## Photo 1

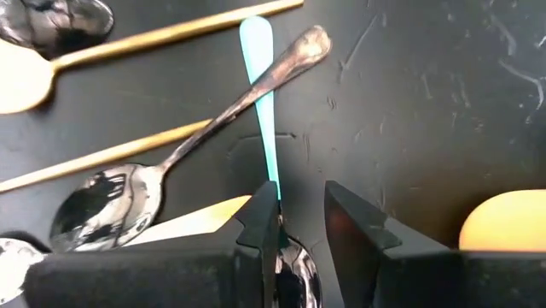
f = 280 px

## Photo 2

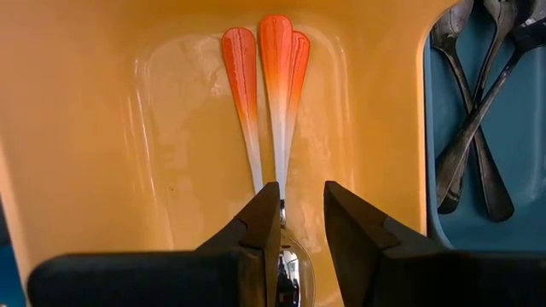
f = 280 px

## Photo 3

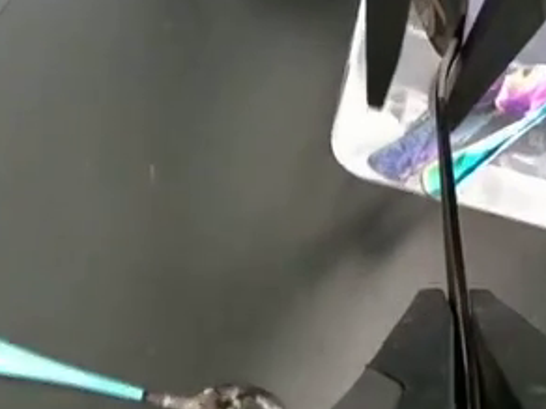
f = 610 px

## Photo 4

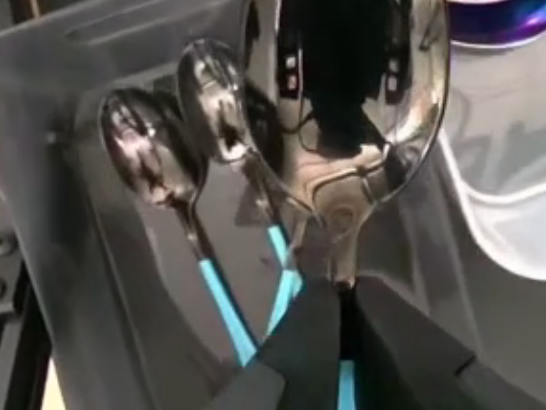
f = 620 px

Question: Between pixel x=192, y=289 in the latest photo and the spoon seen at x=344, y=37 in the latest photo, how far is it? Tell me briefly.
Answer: roughly 0.180 m

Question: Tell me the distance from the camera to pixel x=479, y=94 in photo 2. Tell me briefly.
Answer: Estimated at 0.175 m.

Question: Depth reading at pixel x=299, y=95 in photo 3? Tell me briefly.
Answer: About 0.381 m from the camera.

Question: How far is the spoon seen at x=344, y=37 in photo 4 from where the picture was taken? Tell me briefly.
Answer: Depth: 0.101 m.

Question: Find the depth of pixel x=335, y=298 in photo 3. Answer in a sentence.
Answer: Its depth is about 0.331 m.

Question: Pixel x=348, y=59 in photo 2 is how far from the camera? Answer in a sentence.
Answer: Pixel x=348, y=59 in photo 2 sits about 0.150 m away.

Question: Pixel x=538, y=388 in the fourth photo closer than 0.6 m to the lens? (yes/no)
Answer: yes

